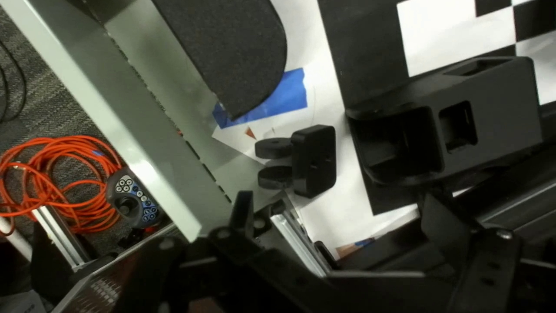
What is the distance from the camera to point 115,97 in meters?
0.151

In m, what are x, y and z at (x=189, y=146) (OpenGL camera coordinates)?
(-0.058, 0.008, -0.203)

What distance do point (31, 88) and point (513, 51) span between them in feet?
3.501

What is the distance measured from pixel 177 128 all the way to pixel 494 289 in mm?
176

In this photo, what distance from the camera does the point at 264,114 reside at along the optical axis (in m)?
0.197

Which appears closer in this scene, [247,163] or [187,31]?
[187,31]

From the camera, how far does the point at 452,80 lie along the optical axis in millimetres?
157

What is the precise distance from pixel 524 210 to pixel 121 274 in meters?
0.839

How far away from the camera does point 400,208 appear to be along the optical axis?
0.214 metres

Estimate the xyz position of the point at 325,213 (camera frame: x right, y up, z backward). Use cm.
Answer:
(3.1, -3.7, -21.5)

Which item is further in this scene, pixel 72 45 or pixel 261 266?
pixel 72 45

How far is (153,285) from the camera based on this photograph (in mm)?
87

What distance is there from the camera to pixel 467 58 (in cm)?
18.8

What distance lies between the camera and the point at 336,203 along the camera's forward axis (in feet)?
0.699

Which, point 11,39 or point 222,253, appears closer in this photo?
point 222,253

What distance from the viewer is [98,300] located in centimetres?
72.7

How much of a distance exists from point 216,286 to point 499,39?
20.1 cm

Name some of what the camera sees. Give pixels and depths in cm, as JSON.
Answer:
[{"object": "black housing", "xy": [491, 117], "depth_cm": 15.4}]
